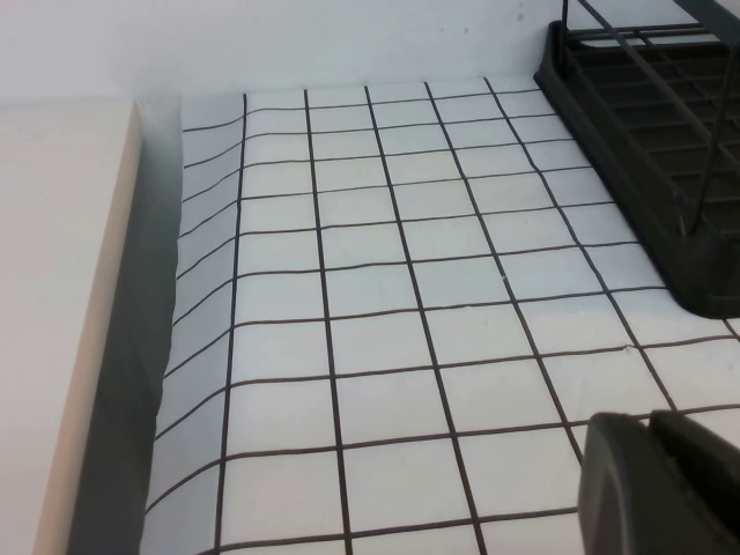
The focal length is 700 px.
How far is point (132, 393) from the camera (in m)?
0.518
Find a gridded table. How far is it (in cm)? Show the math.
Position in the image: (370, 323)
Endpoints: (175, 317), (690, 315)
Size in the image = √((690 − 175)² + (317 − 315)²) = 515 px
Real size ≈ 29.4 cm
Distance = focal length × real size / size in the image = 700 × 29.4 / 515 = 40.0 cm
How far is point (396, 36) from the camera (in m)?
0.565
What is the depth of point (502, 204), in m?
0.475
